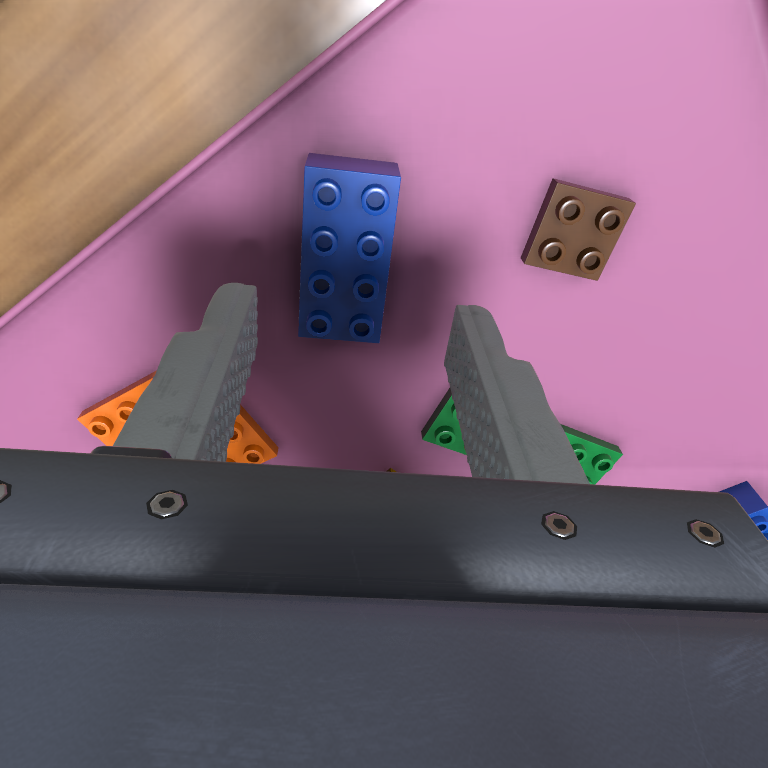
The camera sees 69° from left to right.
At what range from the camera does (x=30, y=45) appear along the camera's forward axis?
0.586ft

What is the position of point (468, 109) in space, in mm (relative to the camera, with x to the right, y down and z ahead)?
(29, -93, 191)

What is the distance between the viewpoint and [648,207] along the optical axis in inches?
8.37

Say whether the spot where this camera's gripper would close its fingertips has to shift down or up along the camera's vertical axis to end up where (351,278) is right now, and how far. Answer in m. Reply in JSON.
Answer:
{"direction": "up", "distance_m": 0.021}

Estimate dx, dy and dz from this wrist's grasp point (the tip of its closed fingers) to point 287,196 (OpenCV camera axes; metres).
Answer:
(-0.027, -0.051, 0.042)

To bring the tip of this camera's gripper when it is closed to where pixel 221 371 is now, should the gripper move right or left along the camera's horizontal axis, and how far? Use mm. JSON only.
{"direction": "left", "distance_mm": 26}

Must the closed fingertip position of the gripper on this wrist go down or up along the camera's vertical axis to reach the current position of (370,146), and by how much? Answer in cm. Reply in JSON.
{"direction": "up", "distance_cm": 6.6}

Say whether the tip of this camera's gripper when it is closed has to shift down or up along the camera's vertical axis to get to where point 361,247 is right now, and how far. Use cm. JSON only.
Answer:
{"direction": "up", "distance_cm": 3.0}

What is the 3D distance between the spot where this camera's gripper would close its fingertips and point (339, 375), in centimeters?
8.9

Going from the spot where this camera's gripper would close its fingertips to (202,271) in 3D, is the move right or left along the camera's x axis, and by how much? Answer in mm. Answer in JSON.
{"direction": "left", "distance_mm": 63}

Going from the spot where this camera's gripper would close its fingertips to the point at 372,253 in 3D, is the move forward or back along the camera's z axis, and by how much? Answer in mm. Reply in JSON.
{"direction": "forward", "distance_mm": 34}

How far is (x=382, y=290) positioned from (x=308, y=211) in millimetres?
39

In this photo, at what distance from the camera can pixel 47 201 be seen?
20.6 cm

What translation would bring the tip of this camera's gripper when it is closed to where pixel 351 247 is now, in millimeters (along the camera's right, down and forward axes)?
(-3, -31, 34)

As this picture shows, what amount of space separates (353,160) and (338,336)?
64mm

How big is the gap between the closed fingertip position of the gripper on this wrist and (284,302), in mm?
75

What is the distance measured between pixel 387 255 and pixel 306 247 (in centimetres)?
2.9

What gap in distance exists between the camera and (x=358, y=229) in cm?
19.3

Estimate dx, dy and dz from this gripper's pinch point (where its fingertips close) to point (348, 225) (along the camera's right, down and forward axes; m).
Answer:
(-0.004, -0.037, 0.030)

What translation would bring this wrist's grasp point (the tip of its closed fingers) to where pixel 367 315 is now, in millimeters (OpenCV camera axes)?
(2, -9, 49)
